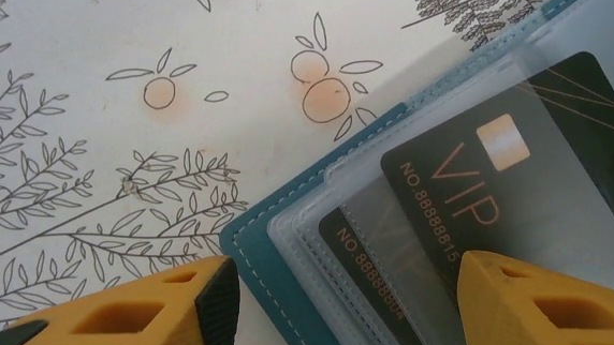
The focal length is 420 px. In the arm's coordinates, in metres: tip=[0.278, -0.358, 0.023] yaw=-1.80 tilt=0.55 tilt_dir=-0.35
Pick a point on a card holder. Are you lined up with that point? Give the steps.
Card holder: pixel (269, 258)
Spot straight below the gripper: (346, 271)
Offset right in the image ≈ -0.018 m
Offset up in the image ≈ 0.002 m
Image right, in the arm's axes = (cos(yaw), sin(yaw)) = (cos(-1.80), sin(-1.80)) = (-0.227, -0.974)
Image up, in the arm's axes = (-sin(yaw), cos(yaw)) = (0.974, -0.227)
Move = offset right × image right + offset up × image up = -0.018 × (-0.227, -0.974) + 0.002 × (0.974, -0.227) = (0.006, 0.017) m
New position = tip + move = (0.278, -0.358) + (0.006, 0.017) = (0.284, -0.341) m
Distance to move = √(0.006² + 0.017²) = 0.018 m
Lined up (within 0.02 m)? 0.018 < 0.02, so yes
